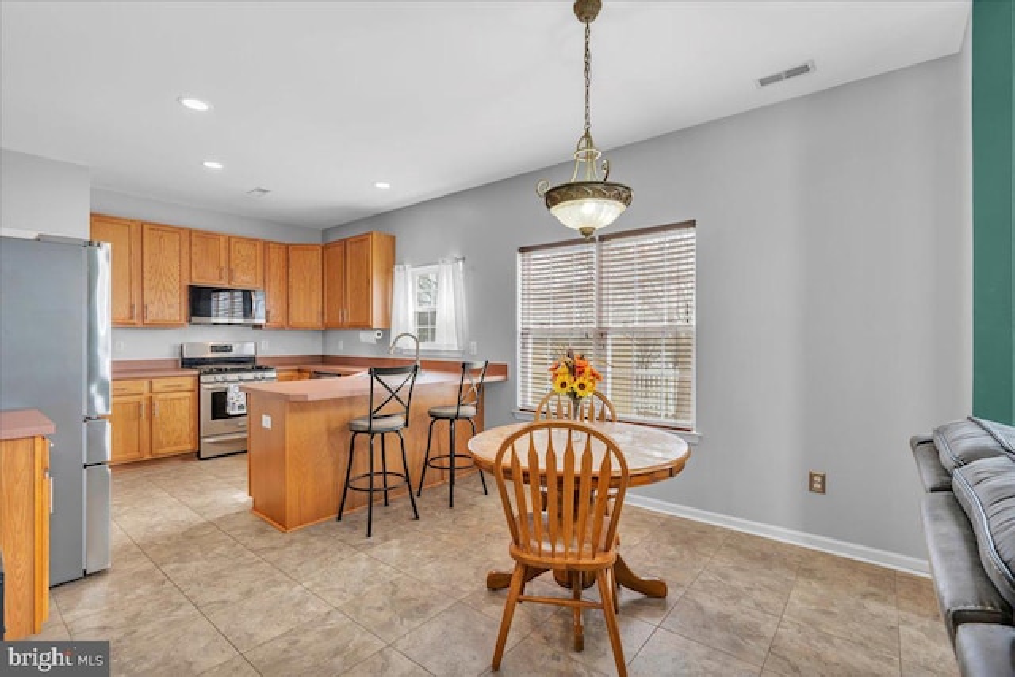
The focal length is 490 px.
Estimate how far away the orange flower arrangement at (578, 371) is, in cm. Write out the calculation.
Edges: (557, 358), (589, 396)
Physical span ≈ 23.0 cm
Apparent span = √((589 - 557)² + (396 - 358)²) = 50 px
Distance = focal length · physical span / apparent span = 490 · 23.0 / 50 = 225.4 cm
